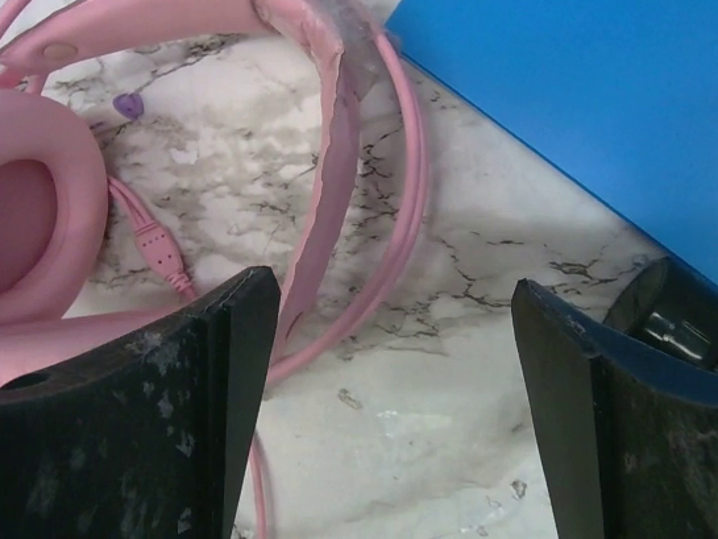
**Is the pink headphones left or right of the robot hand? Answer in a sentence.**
Pretty sure it's left.

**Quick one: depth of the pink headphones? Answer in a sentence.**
That's 22.3 cm.

